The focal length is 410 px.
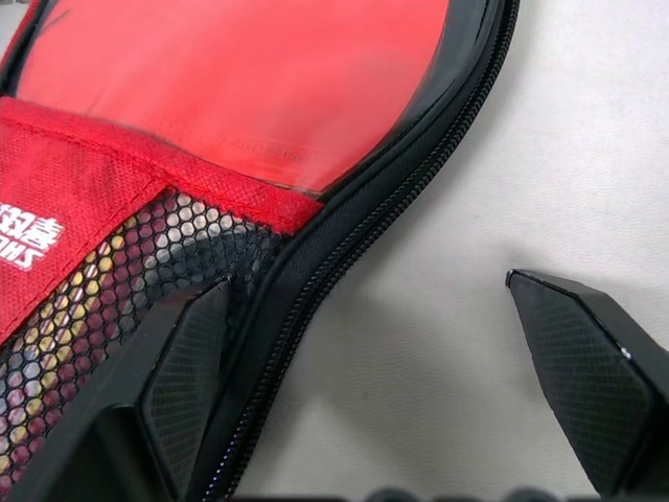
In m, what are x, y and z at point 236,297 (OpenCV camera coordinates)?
(-0.022, 0.011, 0.096)

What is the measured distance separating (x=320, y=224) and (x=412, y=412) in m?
0.05

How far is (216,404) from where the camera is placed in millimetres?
91

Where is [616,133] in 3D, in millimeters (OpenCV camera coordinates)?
(80, -33, 114)

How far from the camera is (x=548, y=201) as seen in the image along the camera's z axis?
0.11 metres

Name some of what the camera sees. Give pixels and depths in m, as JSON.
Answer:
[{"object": "table tennis paddle", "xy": [62, 303], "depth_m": 0.109}]

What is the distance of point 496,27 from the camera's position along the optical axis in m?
0.12

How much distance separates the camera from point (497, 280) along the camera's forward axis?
0.11 meters

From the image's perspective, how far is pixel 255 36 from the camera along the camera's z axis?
0.14 meters

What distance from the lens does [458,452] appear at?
100 millimetres

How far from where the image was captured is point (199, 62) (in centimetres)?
13.0

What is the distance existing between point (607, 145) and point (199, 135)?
4.56 inches

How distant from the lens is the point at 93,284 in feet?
0.34

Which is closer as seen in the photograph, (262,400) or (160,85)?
(262,400)

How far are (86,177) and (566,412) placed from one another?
0.13m

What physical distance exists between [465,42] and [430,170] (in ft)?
0.13
